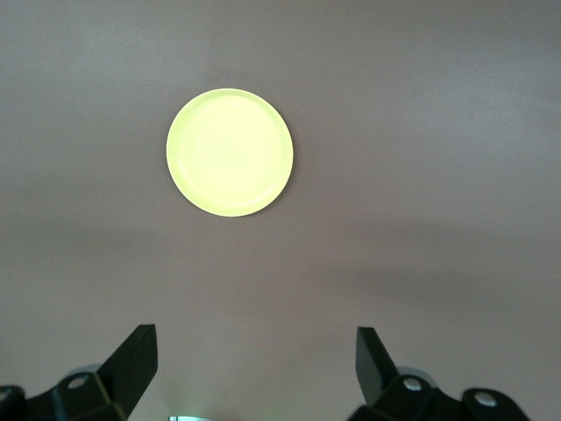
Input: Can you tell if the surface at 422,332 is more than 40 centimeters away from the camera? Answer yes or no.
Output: yes
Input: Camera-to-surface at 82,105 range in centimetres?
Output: 50.0
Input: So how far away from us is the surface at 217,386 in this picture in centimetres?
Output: 60.7
